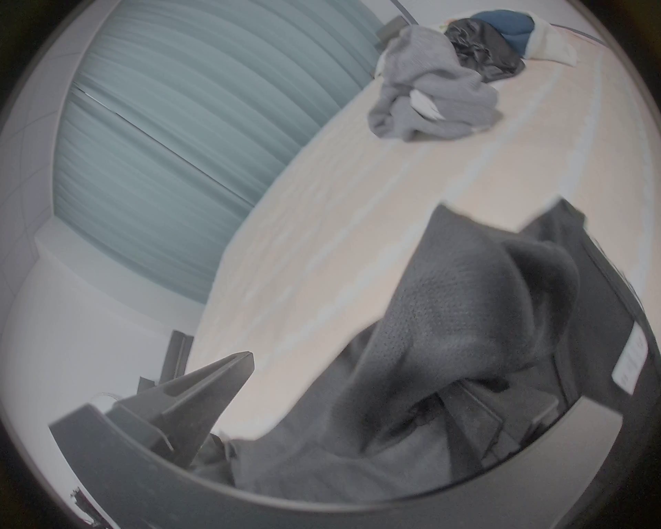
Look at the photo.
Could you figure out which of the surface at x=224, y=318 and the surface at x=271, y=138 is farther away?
The surface at x=271, y=138
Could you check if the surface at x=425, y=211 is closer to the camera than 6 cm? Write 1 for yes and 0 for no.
0
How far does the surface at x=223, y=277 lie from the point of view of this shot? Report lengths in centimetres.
73 cm
